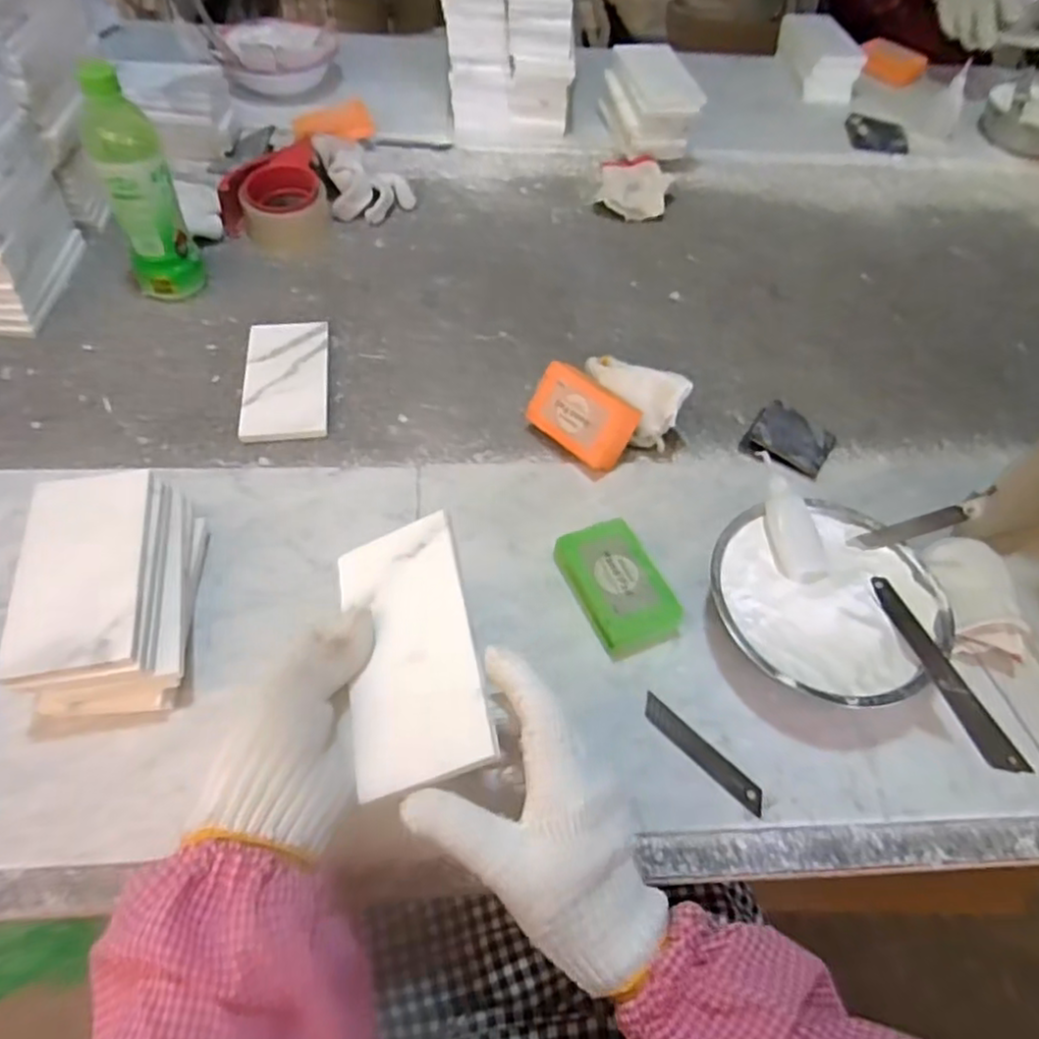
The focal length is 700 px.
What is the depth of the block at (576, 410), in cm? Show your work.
Endpoints: (536, 385), (626, 448)
Real size ~ 9.5 cm
Size in the image = sqrt((626 - 536)**2 + (448 - 385)**2) = 110 px
Distance = focal length * real size / size in the image = 700 * 9.5 / 110 = 60.5 cm
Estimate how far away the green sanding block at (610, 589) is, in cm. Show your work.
Endpoints: (584, 528), (653, 647)
Real size ~ 10.5 cm
Size in the image = sqrt((653 - 584)**2 + (647 - 528)**2) = 138 px
Distance = focal length * real size / size in the image = 700 * 10.5 / 138 = 53.3 cm
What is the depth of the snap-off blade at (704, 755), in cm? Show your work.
Endpoints: (645, 703), (762, 807)
Real size ~ 10.4 cm
Size in the image = sqrt((762 - 645)**2 + (807 - 703)**2) = 157 px
Distance = focal length * real size / size in the image = 700 * 10.4 / 157 = 46.4 cm
